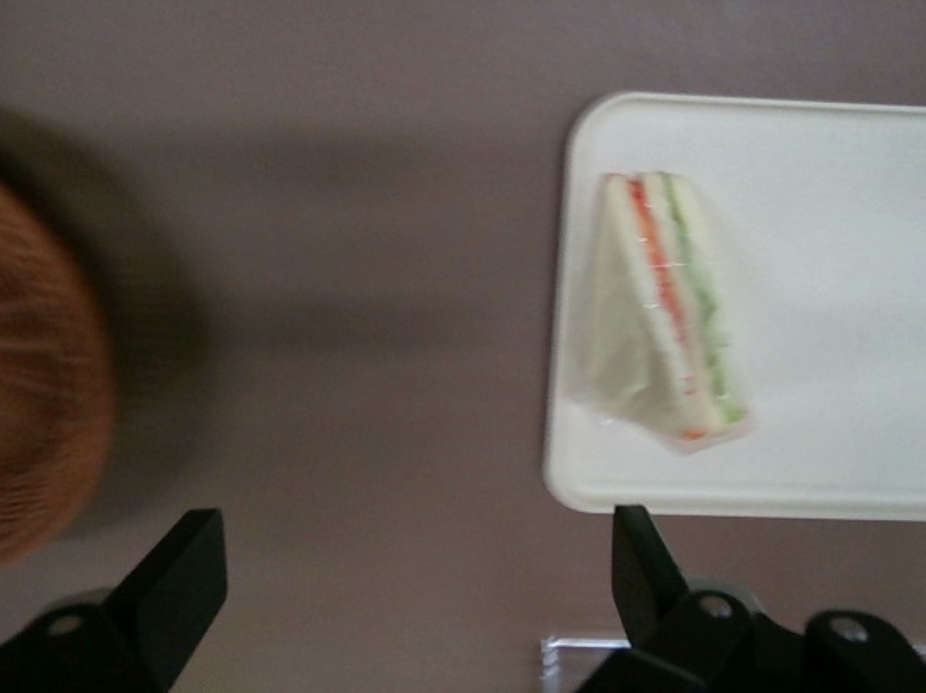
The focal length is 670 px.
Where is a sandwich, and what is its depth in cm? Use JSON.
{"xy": [656, 341], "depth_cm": 38.4}
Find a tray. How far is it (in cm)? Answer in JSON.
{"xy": [880, 231], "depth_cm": 39.1}
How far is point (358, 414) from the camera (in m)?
0.43
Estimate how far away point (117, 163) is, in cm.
37.6
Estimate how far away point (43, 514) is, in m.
0.39
